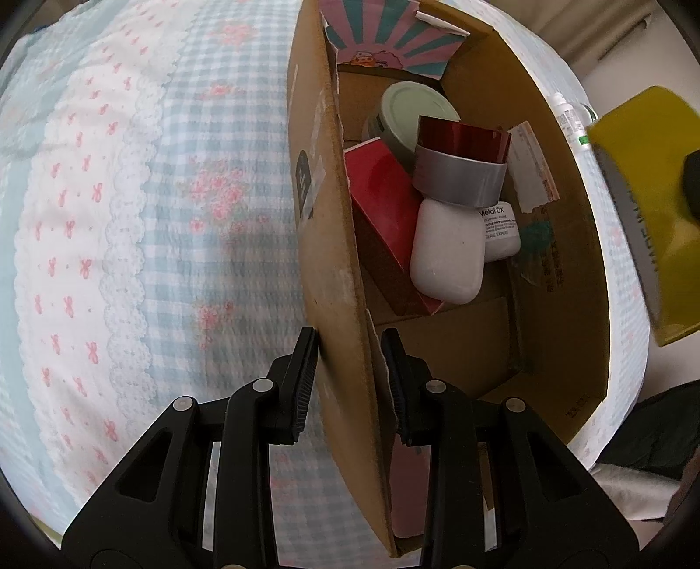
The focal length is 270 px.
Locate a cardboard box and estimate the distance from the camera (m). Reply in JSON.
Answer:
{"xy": [565, 263], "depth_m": 0.142}

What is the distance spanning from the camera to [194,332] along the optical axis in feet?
0.435

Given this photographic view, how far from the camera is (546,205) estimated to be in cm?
15.0

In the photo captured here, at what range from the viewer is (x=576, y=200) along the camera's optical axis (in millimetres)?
126

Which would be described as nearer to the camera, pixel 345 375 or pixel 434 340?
pixel 345 375

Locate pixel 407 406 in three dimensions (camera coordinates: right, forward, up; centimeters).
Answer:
(1.7, 7.1, -3.8)

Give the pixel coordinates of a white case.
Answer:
(446, 254)

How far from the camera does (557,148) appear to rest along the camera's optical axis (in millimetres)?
131

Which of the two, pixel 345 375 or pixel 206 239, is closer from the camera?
pixel 345 375

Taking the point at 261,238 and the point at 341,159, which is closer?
the point at 341,159

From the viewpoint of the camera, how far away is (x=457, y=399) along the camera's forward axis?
0.224ft

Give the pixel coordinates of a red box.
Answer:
[385,210]

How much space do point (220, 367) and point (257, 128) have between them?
154 mm

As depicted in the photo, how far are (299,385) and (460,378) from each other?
0.140 m

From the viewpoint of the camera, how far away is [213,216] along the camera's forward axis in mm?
142

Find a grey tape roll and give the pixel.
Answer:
[460,180]

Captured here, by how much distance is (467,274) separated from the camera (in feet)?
0.384

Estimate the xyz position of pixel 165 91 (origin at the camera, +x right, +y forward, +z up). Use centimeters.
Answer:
(-14.5, 13.7, 14.6)

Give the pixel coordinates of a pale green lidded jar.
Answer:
(411,114)

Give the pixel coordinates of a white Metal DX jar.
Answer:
[502, 232]

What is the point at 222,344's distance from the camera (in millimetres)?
138

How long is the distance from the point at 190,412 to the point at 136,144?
0.181m

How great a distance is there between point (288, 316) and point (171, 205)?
0.099 m
